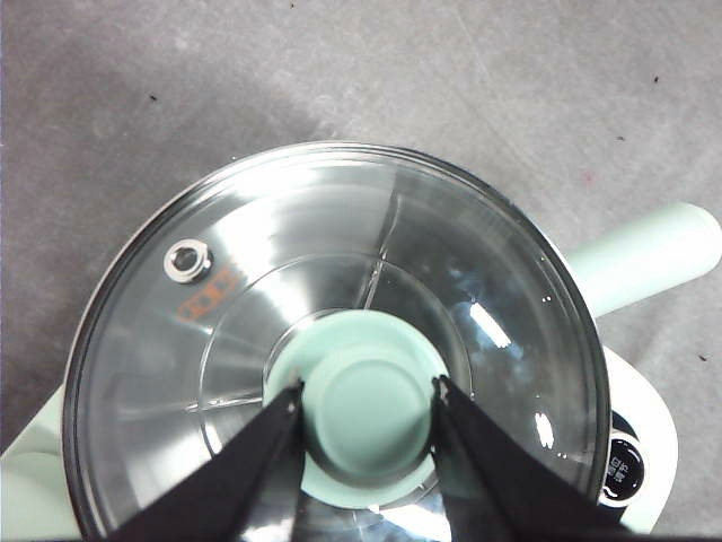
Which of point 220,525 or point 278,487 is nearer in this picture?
point 220,525

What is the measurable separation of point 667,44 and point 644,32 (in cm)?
1.8

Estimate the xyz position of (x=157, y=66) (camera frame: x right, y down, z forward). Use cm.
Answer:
(-12.5, -12.2, 30.5)

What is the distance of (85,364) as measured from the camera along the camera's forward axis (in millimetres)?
144

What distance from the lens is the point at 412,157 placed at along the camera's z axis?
167mm

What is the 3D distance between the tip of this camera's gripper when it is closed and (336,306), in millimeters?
53

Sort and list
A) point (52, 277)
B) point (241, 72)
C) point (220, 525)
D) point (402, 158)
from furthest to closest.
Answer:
point (241, 72), point (52, 277), point (402, 158), point (220, 525)

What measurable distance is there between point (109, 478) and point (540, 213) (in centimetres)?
26.9

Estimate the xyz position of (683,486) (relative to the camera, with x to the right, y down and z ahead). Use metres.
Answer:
(0.187, 0.128, 0.306)

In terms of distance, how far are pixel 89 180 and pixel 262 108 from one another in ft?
0.347

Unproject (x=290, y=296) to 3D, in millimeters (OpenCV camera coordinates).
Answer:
(-26, 8, 171)

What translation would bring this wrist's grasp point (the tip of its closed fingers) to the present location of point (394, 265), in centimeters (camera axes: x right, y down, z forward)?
(0.8, -3.2, 5.3)

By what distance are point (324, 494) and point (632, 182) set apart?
0.303 m

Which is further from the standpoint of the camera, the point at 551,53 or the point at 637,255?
the point at 551,53

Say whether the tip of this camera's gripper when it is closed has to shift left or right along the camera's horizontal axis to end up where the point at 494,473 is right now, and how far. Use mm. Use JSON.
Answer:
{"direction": "right", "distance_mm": 18}

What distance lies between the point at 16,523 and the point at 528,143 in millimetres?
320

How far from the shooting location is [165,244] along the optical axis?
156 millimetres

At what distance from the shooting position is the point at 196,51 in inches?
12.18

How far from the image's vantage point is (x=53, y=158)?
29.0 cm

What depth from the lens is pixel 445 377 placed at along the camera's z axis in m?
0.119

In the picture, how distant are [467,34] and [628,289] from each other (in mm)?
212

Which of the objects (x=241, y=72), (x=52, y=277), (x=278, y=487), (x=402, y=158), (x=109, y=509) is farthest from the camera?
(x=241, y=72)

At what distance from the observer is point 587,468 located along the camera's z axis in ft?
0.505

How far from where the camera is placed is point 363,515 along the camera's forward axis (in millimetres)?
157

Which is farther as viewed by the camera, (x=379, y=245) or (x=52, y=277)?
(x=52, y=277)

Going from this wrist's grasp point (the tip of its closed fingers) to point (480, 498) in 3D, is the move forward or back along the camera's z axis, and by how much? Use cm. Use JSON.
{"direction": "back", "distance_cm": 4.1}

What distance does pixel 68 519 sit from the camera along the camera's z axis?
7.37 inches
